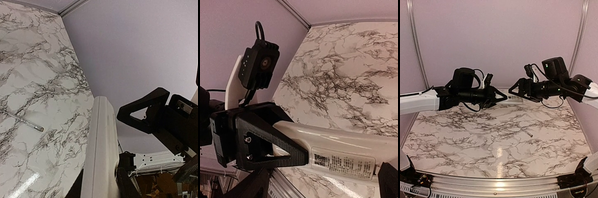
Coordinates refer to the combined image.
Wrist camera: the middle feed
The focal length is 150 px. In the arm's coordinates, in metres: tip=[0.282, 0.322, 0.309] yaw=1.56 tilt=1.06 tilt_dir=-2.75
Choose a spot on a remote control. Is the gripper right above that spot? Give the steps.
Remote control: at (349, 148)
Spot straight below the gripper: (341, 172)
Offset right in the image ≈ 0.012 m
Offset up in the image ≈ 0.020 m
Image right, in the arm's axes = (cos(yaw), sin(yaw)) = (cos(1.56), sin(1.56)) = (0.011, 1.000)
Image up, in the arm's axes = (-sin(yaw), cos(yaw)) = (-1.000, 0.011)
Move = offset right * image right + offset up * image up = 0.012 * (0.011, 1.000) + 0.020 * (-1.000, 0.011) = (-0.020, 0.012) m
Target = tip + move = (0.282, 0.322) + (-0.020, 0.012) = (0.262, 0.334) m
Distance to move = sqrt((-0.020)^2 + 0.012^2) = 0.023 m
Lined up (within 0.02 m)? 0.023 >= 0.02, so no
